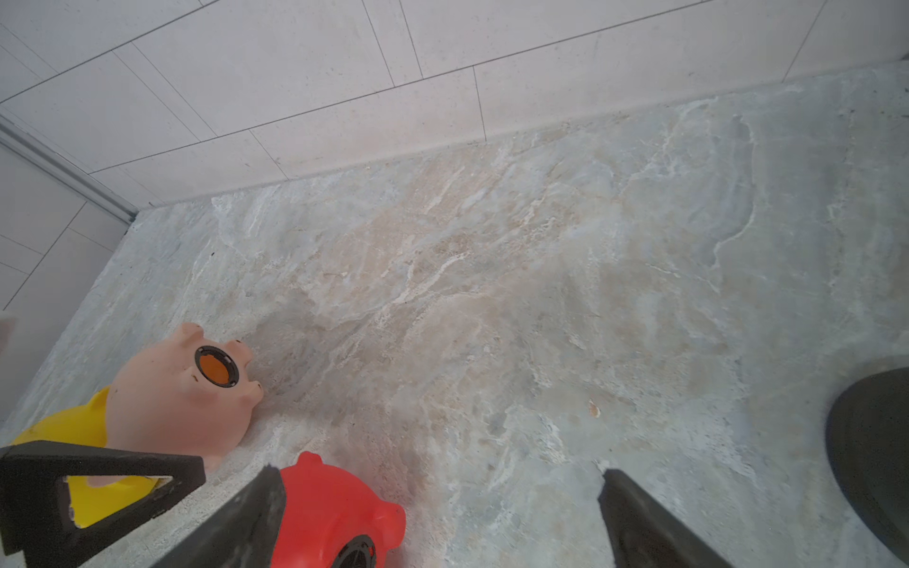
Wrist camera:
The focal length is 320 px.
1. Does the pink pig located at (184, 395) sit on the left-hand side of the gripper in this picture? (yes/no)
yes
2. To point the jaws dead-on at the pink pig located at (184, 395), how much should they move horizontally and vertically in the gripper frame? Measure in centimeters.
left by 20.9 cm; down by 9.1 cm
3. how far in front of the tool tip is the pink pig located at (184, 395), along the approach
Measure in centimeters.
13.6 cm
